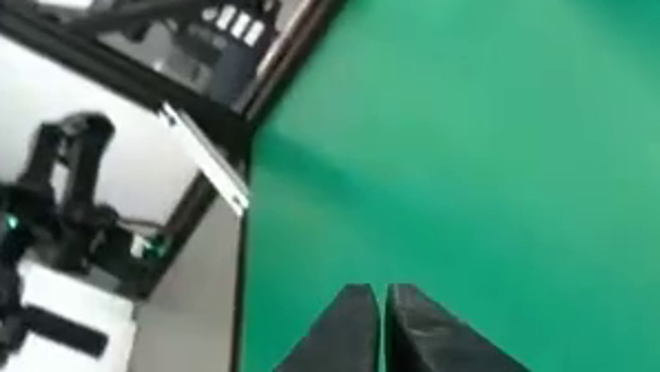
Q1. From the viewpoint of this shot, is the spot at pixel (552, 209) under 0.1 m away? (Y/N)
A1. N

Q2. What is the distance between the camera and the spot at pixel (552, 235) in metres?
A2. 0.296 m

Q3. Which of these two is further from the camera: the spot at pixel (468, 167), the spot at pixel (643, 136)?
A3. the spot at pixel (468, 167)

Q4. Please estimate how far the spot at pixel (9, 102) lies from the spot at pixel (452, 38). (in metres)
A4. 3.734 m

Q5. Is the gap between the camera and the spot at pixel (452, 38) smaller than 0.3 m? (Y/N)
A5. N

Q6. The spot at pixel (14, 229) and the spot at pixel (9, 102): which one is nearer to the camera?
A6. the spot at pixel (14, 229)

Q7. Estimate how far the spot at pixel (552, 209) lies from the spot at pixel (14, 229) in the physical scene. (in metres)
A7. 0.726 m

